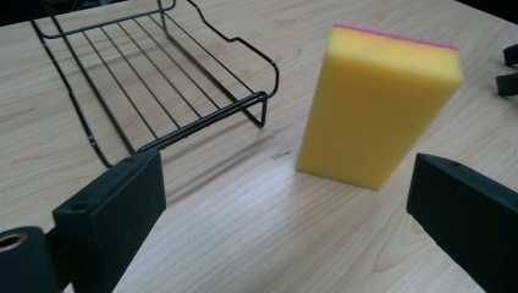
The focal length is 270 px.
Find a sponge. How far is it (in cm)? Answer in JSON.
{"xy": [391, 78], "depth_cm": 13.8}
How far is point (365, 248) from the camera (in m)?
0.183
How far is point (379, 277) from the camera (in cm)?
17.2
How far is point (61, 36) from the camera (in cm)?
26.4
